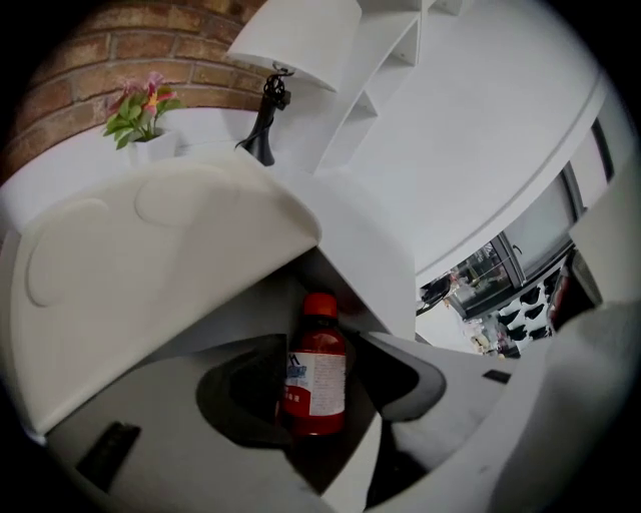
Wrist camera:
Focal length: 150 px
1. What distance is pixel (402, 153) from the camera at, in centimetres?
The distance between the lens and pixel (402, 153) is 51.1 centimetres.
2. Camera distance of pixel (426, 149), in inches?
Relative to the camera, pixel (426, 149) sits at a depth of 18.5 inches.
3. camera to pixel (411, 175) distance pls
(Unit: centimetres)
Pixel (411, 175) is at a depth of 55.3 centimetres.
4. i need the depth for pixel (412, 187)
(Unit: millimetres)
Pixel (412, 187) appears at a camera distance of 581 millimetres.
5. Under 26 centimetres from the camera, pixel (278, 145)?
no
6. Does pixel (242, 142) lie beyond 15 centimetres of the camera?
yes
